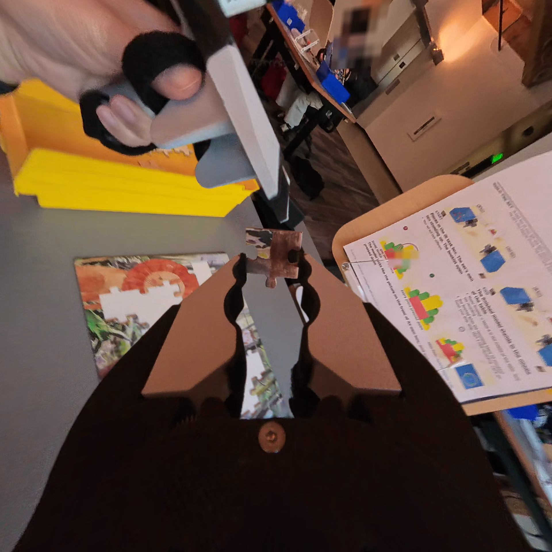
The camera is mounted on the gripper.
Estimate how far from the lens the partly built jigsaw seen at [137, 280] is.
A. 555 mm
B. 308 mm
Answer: B.
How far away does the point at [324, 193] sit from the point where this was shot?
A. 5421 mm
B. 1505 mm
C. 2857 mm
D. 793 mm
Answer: C.
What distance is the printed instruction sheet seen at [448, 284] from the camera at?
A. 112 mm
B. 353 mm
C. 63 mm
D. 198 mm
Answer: B.
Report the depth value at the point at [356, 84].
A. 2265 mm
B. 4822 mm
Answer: A.
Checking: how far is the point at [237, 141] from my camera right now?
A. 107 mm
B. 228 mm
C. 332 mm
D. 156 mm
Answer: D.
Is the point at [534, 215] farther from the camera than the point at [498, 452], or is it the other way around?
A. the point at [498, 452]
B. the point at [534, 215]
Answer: A.
